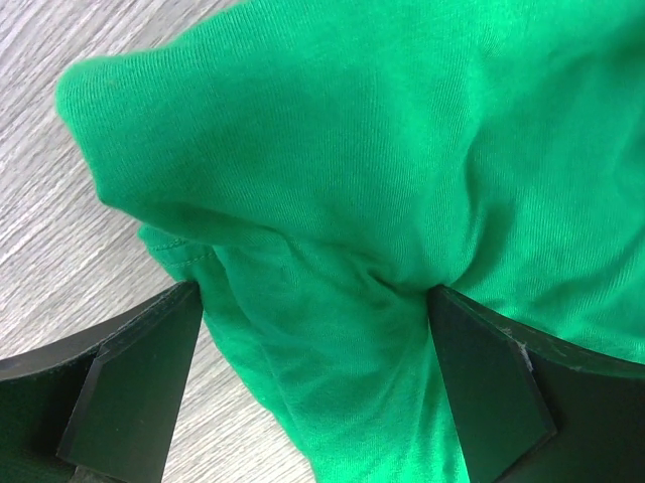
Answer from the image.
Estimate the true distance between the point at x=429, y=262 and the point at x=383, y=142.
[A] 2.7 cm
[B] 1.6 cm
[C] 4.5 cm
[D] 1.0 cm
C
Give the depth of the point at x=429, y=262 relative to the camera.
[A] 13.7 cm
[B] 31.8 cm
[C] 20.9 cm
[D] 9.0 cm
A
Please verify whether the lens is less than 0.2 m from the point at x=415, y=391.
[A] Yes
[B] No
A
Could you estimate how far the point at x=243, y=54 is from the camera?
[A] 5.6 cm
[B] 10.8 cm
B
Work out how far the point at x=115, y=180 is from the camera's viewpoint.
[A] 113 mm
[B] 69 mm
A
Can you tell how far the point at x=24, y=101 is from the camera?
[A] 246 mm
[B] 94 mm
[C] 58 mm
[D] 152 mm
D
